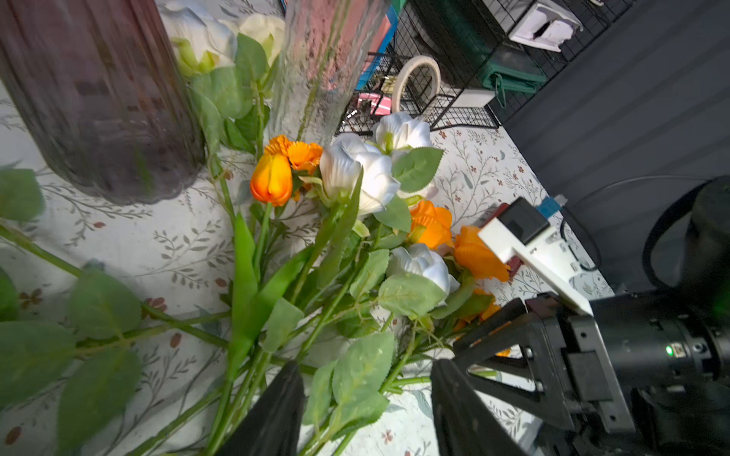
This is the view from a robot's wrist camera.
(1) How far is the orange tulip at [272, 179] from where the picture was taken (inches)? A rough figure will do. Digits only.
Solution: 8
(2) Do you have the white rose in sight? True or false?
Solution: True.
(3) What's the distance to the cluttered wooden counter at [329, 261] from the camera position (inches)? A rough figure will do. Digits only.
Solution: Not visible.
